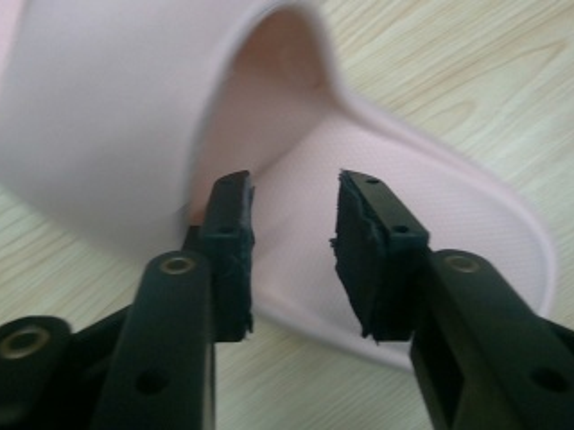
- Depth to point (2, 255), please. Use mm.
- Depth: 156 mm.
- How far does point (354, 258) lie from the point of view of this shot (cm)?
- Depth: 9.7 cm.
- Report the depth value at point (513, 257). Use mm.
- Approximately 175 mm.
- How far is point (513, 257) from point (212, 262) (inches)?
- About 5.9 in.
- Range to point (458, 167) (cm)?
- 17.3 cm, roughly.
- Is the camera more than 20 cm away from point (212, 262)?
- Nope
